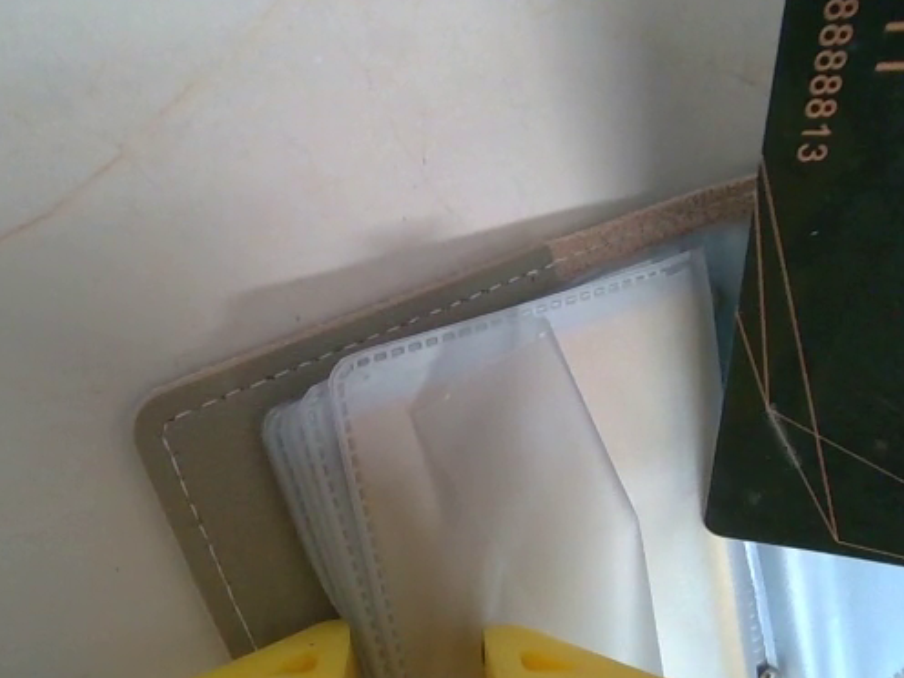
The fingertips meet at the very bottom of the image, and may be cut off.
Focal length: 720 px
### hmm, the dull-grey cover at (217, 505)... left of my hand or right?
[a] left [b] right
[a] left

